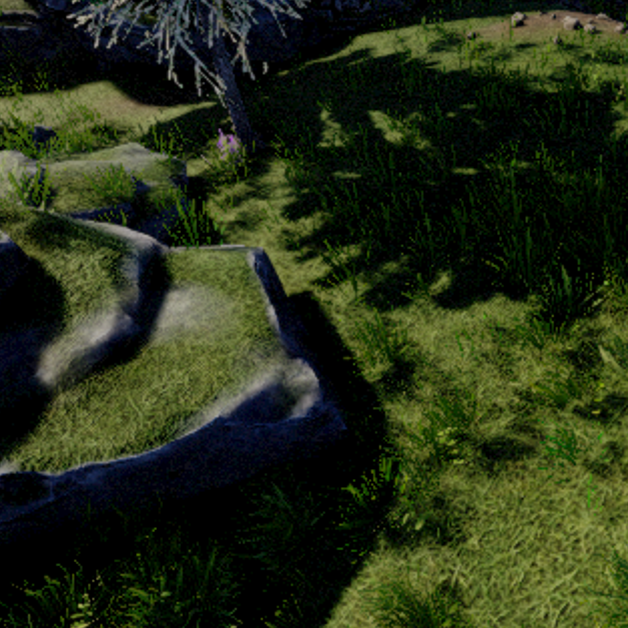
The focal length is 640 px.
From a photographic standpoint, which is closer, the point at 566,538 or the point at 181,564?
the point at 566,538

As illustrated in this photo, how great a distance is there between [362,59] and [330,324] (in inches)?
323

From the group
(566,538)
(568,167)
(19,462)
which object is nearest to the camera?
(566,538)

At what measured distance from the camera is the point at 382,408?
7.31 meters

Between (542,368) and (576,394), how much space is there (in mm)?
584

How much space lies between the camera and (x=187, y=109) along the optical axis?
15623 mm

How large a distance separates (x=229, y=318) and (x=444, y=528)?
315 centimetres

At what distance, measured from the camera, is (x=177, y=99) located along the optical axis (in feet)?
54.3

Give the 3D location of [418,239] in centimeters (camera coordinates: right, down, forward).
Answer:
(154, -108, 908)

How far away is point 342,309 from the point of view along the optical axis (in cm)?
862

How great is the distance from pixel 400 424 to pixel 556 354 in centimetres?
189

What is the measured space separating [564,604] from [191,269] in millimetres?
5380

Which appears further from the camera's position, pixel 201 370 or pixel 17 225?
pixel 17 225

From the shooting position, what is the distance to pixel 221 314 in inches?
290

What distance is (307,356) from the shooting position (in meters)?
7.77

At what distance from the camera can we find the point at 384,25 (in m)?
15.5

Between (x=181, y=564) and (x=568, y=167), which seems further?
(x=568, y=167)

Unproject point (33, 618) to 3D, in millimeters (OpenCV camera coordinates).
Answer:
(-2411, 2702, 6486)

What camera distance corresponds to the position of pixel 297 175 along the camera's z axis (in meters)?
10.5

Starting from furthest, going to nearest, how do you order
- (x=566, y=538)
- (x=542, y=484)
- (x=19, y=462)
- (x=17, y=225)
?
(x=17, y=225)
(x=19, y=462)
(x=542, y=484)
(x=566, y=538)

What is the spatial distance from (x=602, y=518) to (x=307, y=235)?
20.1ft

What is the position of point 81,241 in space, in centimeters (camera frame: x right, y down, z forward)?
(-256, -85, 793)

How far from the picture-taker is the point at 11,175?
8.30 metres
